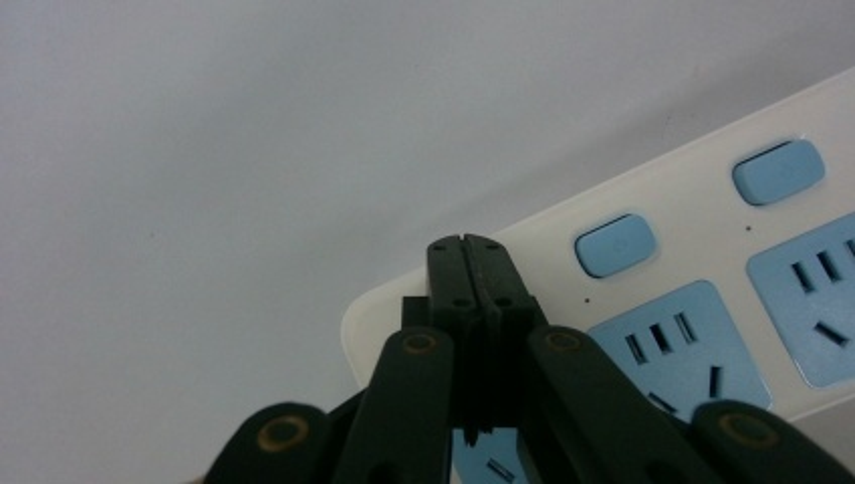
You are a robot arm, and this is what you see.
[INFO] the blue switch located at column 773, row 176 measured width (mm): 11
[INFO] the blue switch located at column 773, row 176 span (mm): 20
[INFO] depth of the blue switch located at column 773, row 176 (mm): 104
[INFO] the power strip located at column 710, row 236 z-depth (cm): 10.6
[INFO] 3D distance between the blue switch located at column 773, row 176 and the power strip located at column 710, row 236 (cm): 2.0
